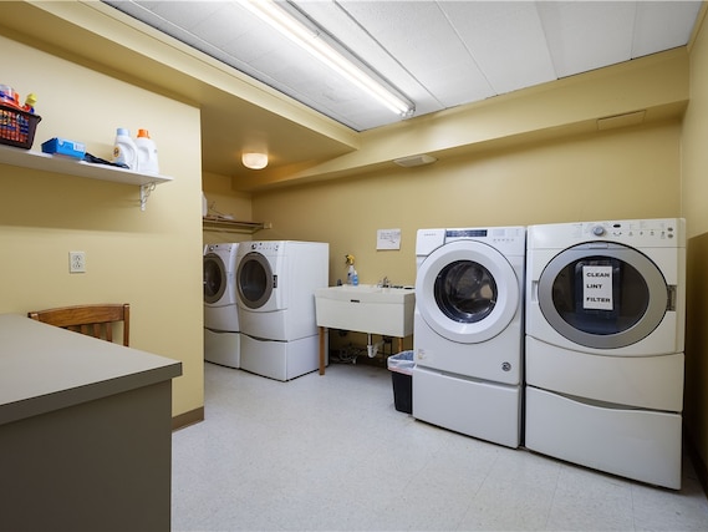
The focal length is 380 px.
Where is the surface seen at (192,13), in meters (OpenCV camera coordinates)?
(-0.79, -1.23, 1.81)

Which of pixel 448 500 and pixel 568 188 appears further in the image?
pixel 568 188

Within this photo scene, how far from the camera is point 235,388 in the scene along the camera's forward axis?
3136 millimetres

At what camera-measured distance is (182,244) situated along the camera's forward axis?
2.40 meters

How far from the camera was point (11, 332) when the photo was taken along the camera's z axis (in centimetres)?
125

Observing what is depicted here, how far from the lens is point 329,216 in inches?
163

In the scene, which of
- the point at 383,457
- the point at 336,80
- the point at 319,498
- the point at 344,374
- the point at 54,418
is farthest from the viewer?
the point at 344,374

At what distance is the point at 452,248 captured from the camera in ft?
7.75

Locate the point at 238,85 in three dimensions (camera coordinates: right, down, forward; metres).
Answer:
(-0.74, -1.15, 2.39)

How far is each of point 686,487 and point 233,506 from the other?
2.12 meters

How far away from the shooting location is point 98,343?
1.06 m

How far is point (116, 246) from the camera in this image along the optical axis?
82.2 inches

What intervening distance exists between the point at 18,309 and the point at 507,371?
8.29 ft

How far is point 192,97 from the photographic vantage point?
2.40 metres

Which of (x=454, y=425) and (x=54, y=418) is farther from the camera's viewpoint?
(x=454, y=425)

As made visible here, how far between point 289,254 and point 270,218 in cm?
152

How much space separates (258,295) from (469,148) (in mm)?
2261

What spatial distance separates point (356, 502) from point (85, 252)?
185 cm

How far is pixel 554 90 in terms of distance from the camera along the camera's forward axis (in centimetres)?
254

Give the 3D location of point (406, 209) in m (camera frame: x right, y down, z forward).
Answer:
(0.50, -0.53, 3.60)

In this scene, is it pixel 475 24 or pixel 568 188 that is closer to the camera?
pixel 475 24

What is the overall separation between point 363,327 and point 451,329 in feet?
3.18

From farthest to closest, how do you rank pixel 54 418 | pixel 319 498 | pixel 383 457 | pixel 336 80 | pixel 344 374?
pixel 344 374 → pixel 336 80 → pixel 383 457 → pixel 319 498 → pixel 54 418
